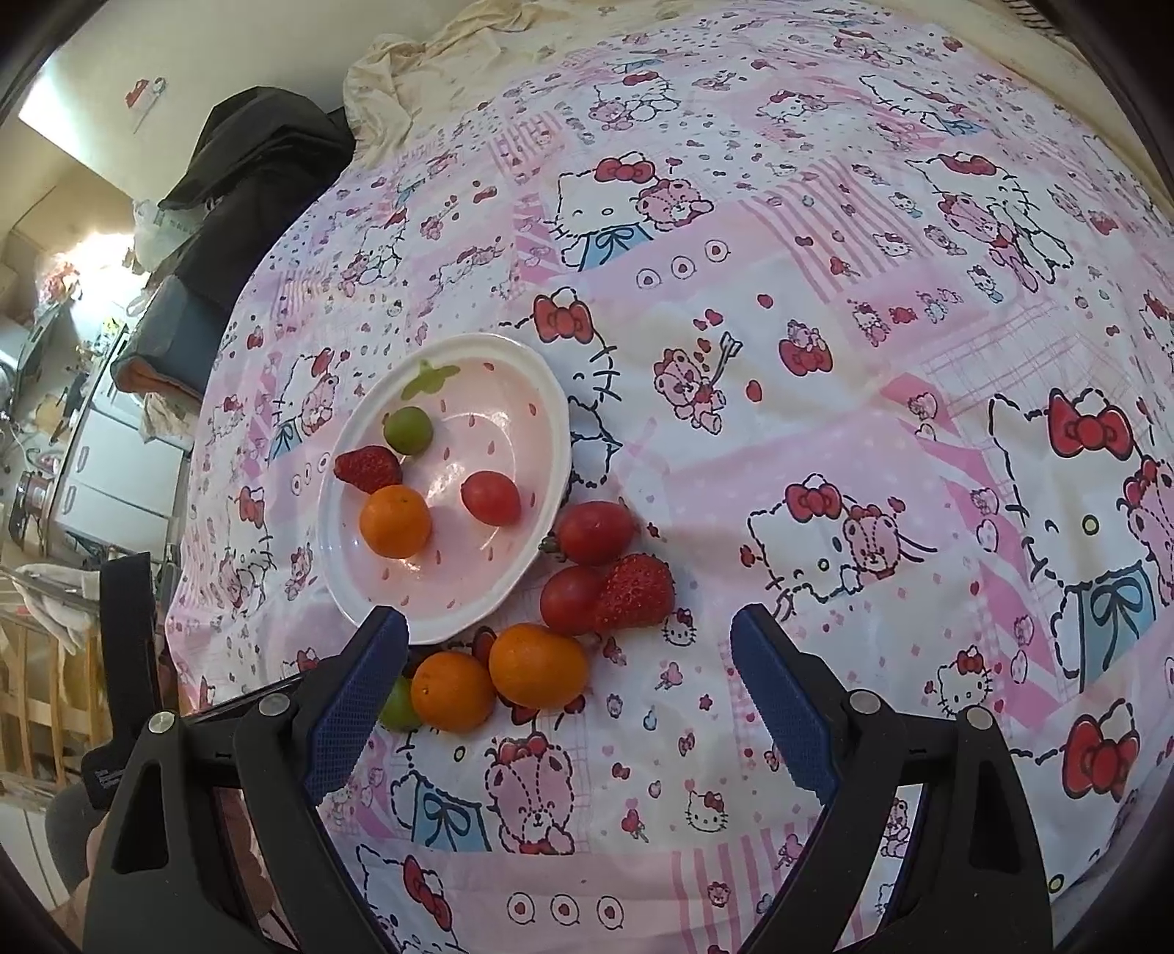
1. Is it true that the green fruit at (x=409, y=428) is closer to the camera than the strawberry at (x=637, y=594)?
No
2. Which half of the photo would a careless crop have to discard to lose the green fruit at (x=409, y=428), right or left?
Left
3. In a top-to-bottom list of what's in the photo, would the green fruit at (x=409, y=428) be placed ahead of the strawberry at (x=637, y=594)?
Yes
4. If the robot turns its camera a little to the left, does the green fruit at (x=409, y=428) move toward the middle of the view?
Yes
